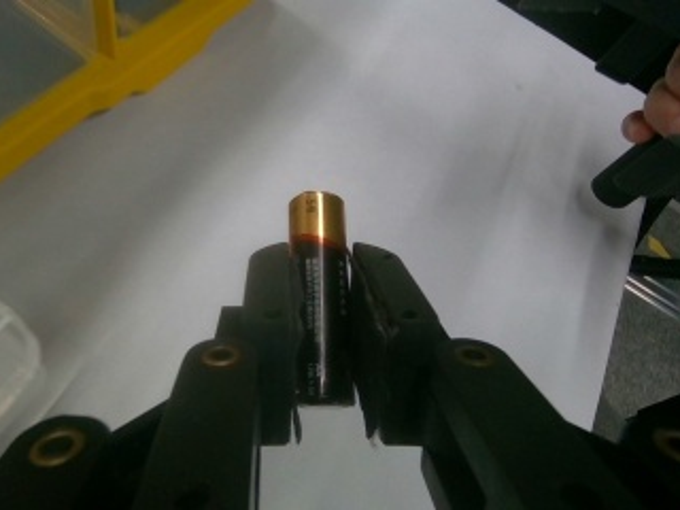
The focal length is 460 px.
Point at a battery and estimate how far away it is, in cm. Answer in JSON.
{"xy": [324, 387], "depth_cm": 8.6}
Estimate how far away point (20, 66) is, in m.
0.220
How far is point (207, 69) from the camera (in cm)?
26.3
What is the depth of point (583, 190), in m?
0.295
